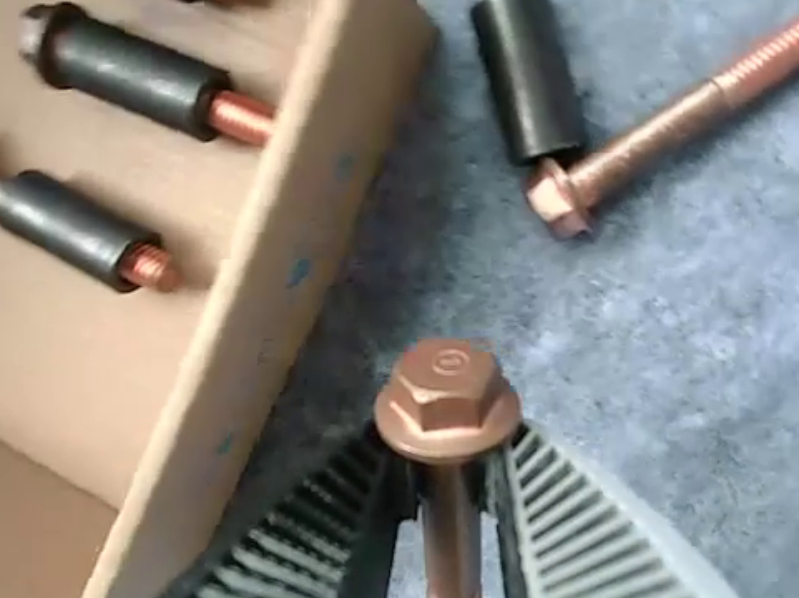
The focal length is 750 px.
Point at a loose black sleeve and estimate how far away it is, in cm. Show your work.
Location: (529, 72)
Opposite edges: (491, 86), (569, 63)
Size in pixels = sqrt((569 - 491)^2 + (86 - 63)^2) = 81 px
Physical size ≈ 1.7 cm
Distance = focal length * physical size / size in pixels = 750 * 1.7 / 81 = 15.7 cm
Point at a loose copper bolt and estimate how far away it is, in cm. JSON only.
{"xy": [695, 103], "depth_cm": 15.7}
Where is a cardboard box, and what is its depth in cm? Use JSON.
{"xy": [296, 246], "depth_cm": 15.1}
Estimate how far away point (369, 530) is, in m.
0.101
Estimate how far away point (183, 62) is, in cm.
16.9
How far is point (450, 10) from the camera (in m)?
0.172
